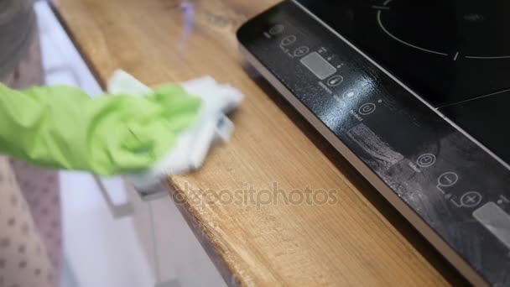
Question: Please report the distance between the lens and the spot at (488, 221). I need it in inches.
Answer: 30.3 inches or so.

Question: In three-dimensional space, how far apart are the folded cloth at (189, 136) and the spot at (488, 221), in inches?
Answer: Roughly 14.5 inches.

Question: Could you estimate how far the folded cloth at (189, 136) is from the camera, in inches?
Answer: 36.1 inches.

